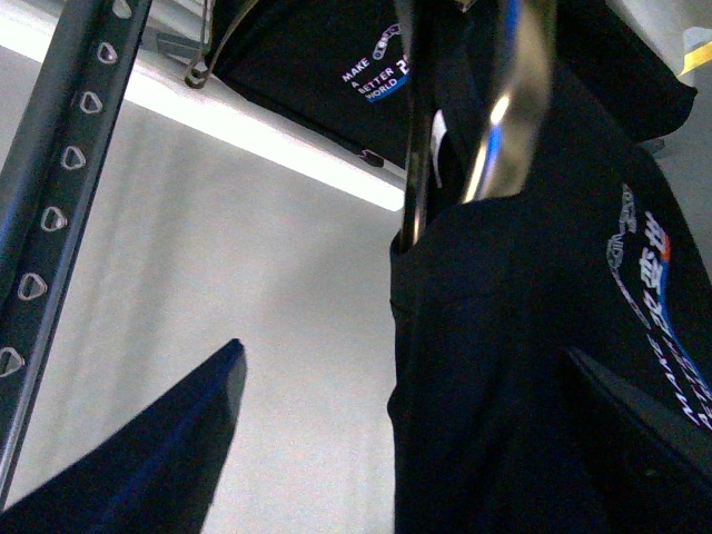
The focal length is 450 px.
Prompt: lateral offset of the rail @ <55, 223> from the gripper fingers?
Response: That's 9 in to the left.

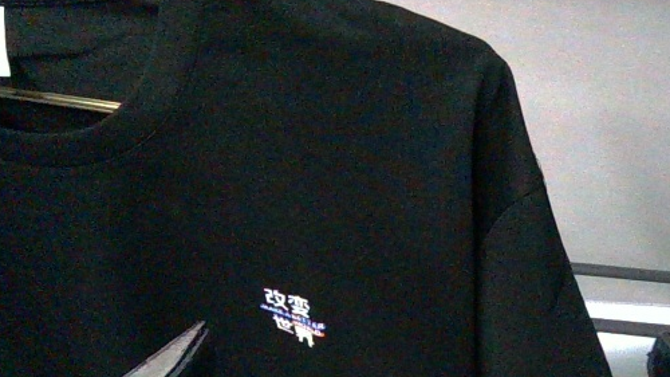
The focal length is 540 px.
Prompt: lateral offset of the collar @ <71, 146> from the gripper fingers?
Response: That's 6 in to the left.

